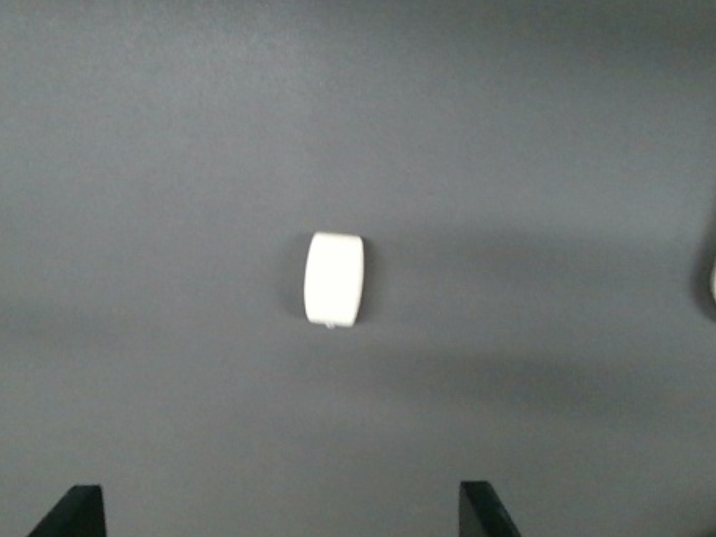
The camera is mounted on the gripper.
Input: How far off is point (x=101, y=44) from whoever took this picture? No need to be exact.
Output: 41 cm
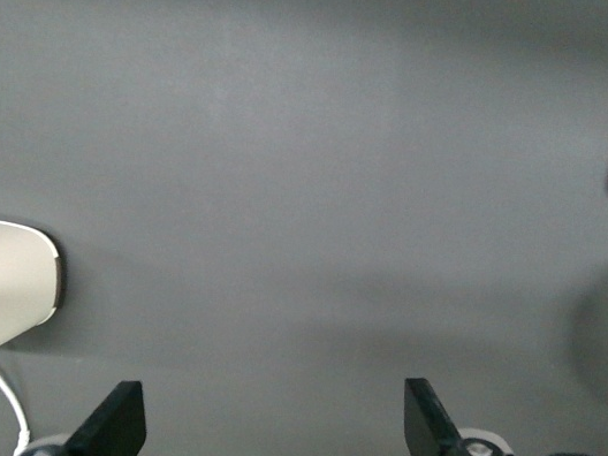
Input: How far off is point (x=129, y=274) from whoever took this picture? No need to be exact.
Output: 59 cm
